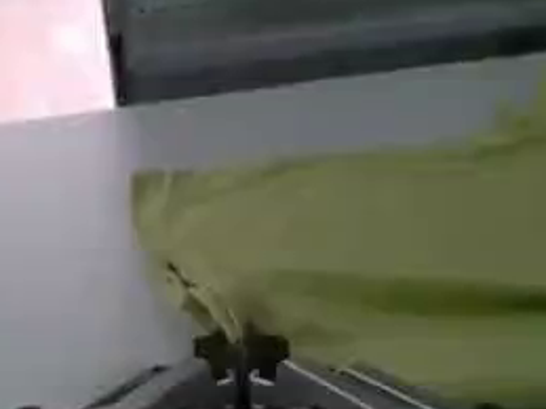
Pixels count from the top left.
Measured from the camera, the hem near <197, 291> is 337 mm away.
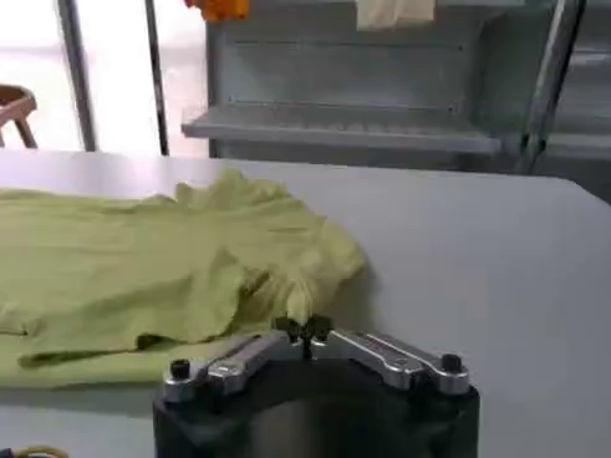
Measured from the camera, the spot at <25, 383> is 230 mm away.
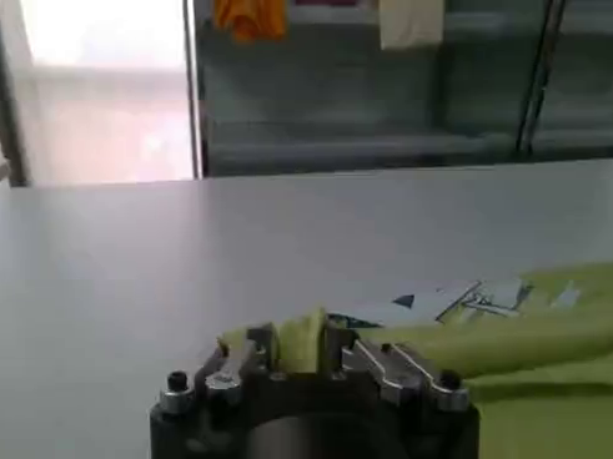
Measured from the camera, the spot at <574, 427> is 208 mm away.
